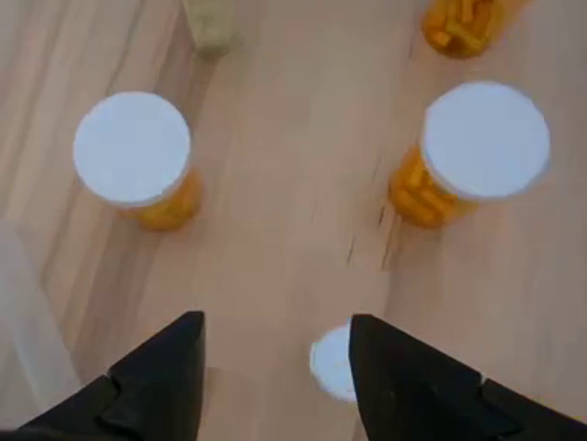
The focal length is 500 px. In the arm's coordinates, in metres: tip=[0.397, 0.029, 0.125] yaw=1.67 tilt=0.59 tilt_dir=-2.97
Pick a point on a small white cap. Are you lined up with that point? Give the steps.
Small white cap: pixel (330, 363)
Going straight down, the gripper lands at: (276, 361)
Offset right in the picture ≈ 0.019 m
Offset up in the picture ≈ -0.003 m
Picture right, in the arm's axes = (cos(yaw), sin(yaw)) = (cos(1.67), sin(1.67)) = (-0.099, 0.995)
Picture up, in the arm's axes = (-sin(yaw), cos(yaw)) = (-0.995, -0.099)
Move = offset right × picture right + offset up × picture up = 0.019 × (-0.099, 0.995) + (-0.003) × (-0.995, -0.099) = (0.001, 0.019) m
Goal = tip + move = (0.397, 0.029) + (0.001, 0.019) = (0.398, 0.048) m
Distance to move = √(0.001² + 0.019²) = 0.019 m
Lined up (within 0.02 m)? 0.019 < 0.02, so yes
